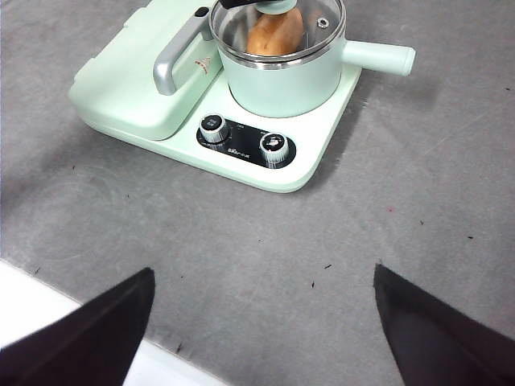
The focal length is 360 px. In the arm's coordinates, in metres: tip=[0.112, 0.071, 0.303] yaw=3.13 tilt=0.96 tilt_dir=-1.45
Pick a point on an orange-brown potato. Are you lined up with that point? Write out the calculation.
Orange-brown potato: at (273, 31)
Going straight down, the gripper lands at: (316, 379)
Error right in the picture ≈ -0.014 m
Error up in the picture ≈ 0.349 m
Picture right, in the arm's axes = (cos(yaw), sin(yaw)) = (cos(3.13), sin(3.13)) = (-1.000, 0.012)
Picture up, in the arm's axes = (-sin(yaw), cos(yaw)) = (-0.012, -1.000)
Move = error right · picture right + error up · picture up = -0.014 · (-1.000, 0.012) + 0.349 · (-0.012, -1.000) = (0.010, -0.349) m
Target = tip + move = (0.112, 0.071) + (0.010, -0.349) = (0.122, -0.278) m
Length of the move = √(0.010² + (-0.349)²) = 0.349 m
Lined up (within 0.02 m)? 0.349 ≥ 0.02, so no
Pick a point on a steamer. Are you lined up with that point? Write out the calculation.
Steamer: at (282, 80)
Going straight down, the gripper lands at: (316, 379)
Error right in the picture ≈ -0.009 m
Error up in the picture ≈ 0.288 m
Picture right, in the arm's axes = (cos(yaw), sin(yaw)) = (cos(3.13), sin(3.13)) = (-1.000, 0.012)
Picture up, in the arm's axes = (-sin(yaw), cos(yaw)) = (-0.012, -1.000)
Move = error right · picture right + error up · picture up = -0.009 · (-1.000, 0.012) + 0.288 · (-0.012, -1.000) = (0.006, -0.288) m
Target = tip + move = (0.112, 0.071) + (0.006, -0.288) = (0.118, -0.217) m
Length of the move = √(0.006² + (-0.288)²) = 0.288 m
Lined up (within 0.02 m)? 0.288 ≥ 0.02, so no
